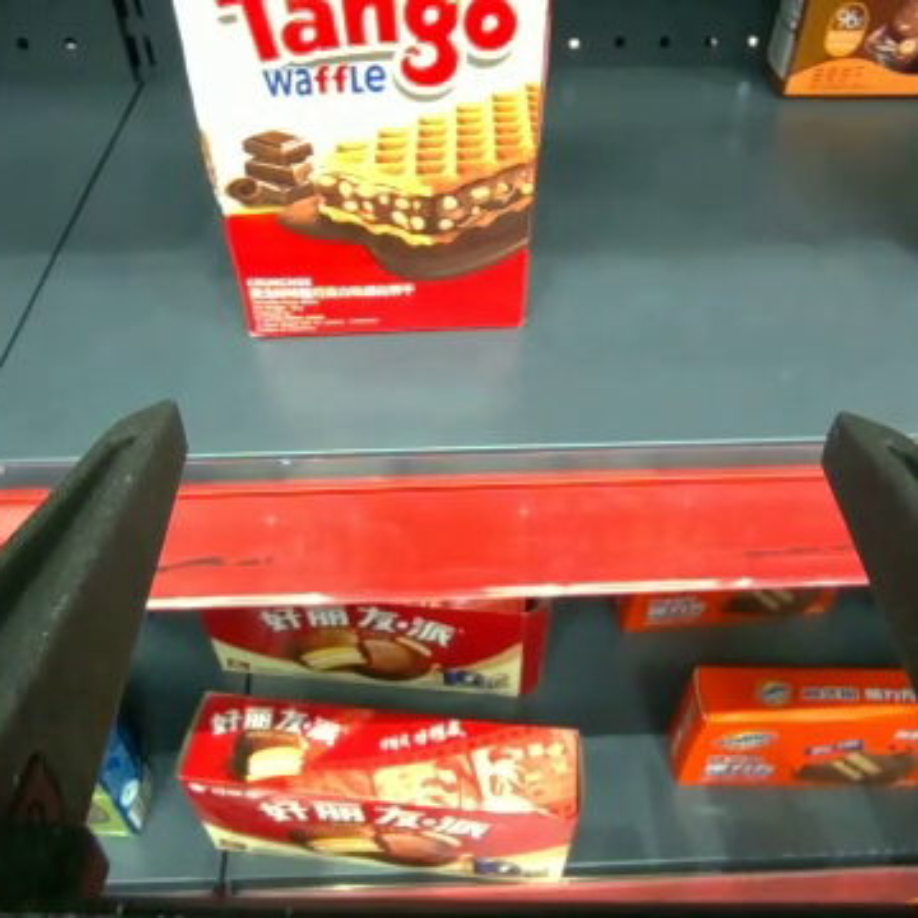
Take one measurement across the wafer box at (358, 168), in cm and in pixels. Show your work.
Real size ~ 9.2 cm
Opposite edges: (207, 168), (536, 168)
Size in the image = 536 - 207 = 329 px
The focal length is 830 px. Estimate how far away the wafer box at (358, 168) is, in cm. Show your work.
Depth = focal length * real size / size in the image = 830 * 9.2 / 329 = 23.2 cm
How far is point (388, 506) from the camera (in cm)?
23.7
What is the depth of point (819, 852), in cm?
54.1
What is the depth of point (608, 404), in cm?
25.5
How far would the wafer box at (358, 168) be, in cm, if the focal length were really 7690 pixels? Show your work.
Depth = focal length * real size / size in the image = 7690 * 9.2 / 329 = 215.0 cm
